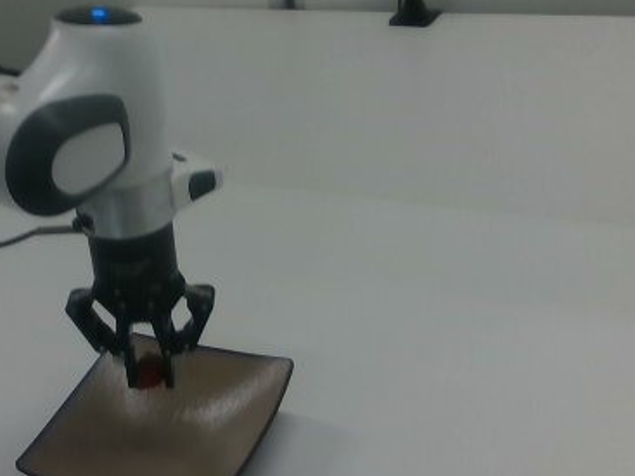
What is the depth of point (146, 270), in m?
0.886
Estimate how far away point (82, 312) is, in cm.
94.1
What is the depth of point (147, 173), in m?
0.841
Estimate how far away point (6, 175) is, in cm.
74.5
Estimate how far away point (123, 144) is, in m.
0.792
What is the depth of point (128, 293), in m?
0.926
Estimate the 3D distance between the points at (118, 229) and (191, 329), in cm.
13.6
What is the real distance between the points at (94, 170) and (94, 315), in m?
0.221
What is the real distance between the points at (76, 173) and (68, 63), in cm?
8.2
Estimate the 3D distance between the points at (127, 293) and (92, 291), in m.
0.031
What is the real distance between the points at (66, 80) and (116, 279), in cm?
19.7
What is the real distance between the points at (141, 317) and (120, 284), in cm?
5.9
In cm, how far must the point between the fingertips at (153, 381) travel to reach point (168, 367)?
3.3
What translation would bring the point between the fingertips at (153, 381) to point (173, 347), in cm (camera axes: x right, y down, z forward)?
2.0, -3.7, -3.7
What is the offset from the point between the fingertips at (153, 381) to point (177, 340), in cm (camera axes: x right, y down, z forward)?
2.3, -4.3, -3.5
